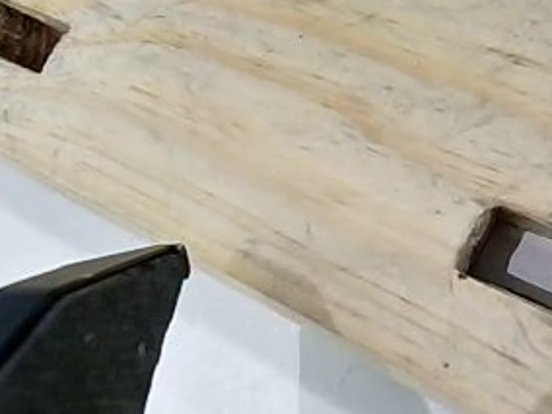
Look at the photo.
Distance of point (152, 288) from camera < 16 cm? Return a boolean. true
How far away from the viewer does point (331, 8) sit, in centimetres? Digits only. 12.9
From this vantage point, how far off is point (205, 18), in centimetres? Digits only. 14.1
Would you say point (479, 49) sits under 7 cm away from the camera? Return a boolean. false
Taking depth into account, what's the distance between point (479, 49) and point (205, 18), in centimetres? Digits only. 6.2
If you measured from the camera, would point (325, 35) or point (395, 230) be closer? point (395, 230)
What's the range from the camera to point (430, 125), in centimetres? Digits only. 10.8
